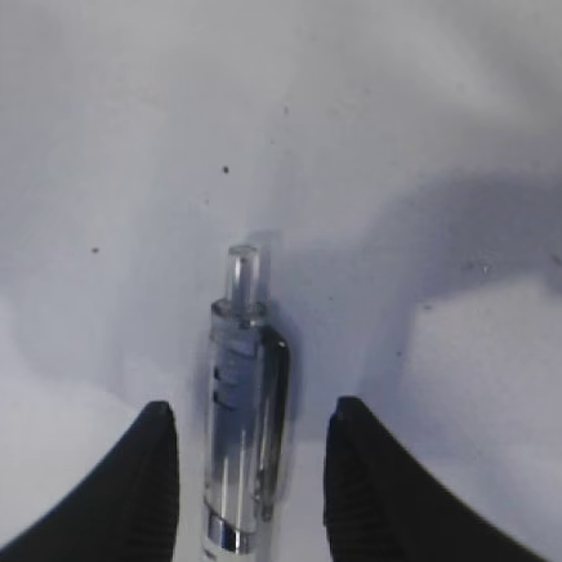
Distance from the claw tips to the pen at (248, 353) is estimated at 0.5 in.
